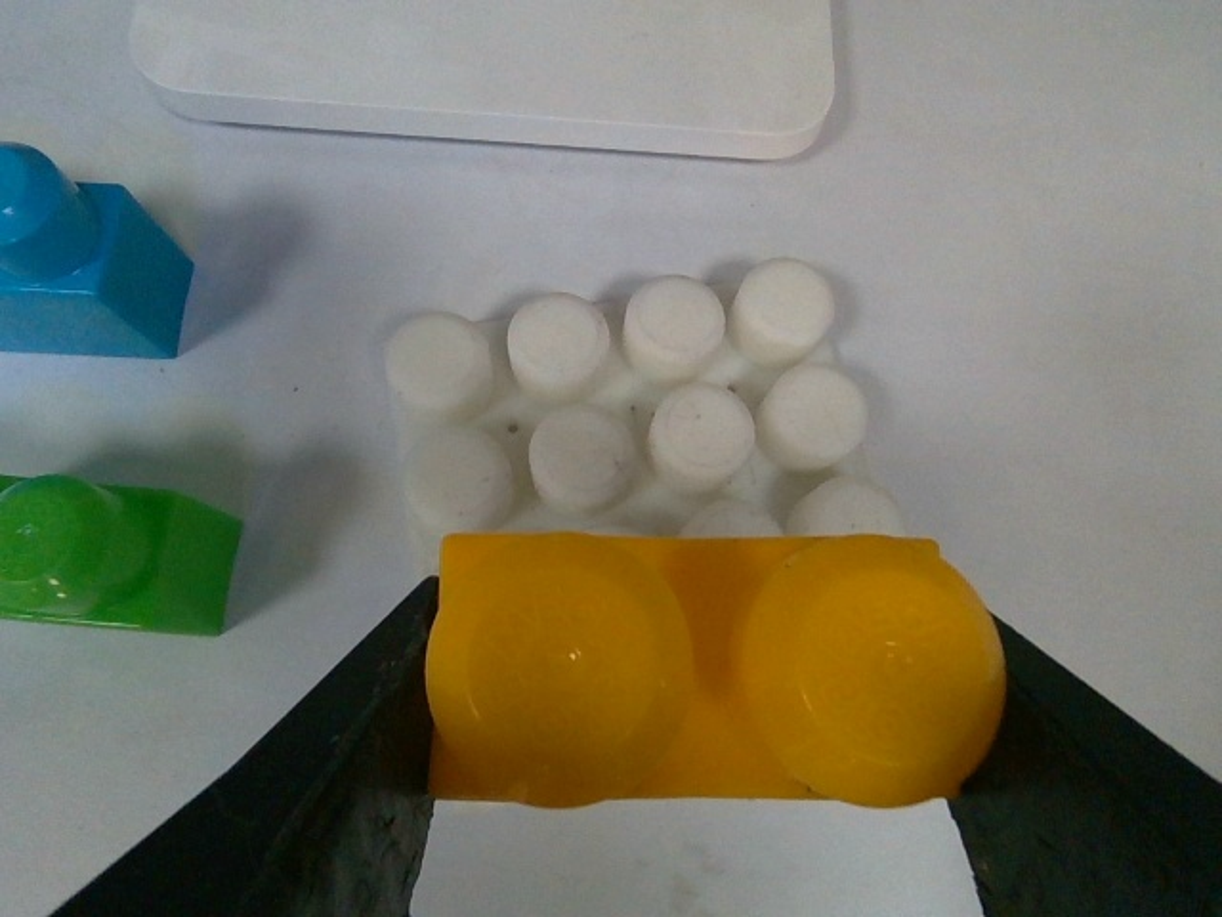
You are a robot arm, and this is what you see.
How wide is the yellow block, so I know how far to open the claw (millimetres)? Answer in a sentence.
Edge to edge, the yellow block spans 28 millimetres.

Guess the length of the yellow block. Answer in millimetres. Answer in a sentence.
A ruler laid along the yellow block would read about 57 millimetres.

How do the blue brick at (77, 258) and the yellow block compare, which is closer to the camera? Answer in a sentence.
The nearer to the camera, of the blue brick at (77, 258) and the yellow block, is the yellow block.

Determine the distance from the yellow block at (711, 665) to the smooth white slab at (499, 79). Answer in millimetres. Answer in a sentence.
From the yellow block to the smooth white slab it is 213 millimetres.

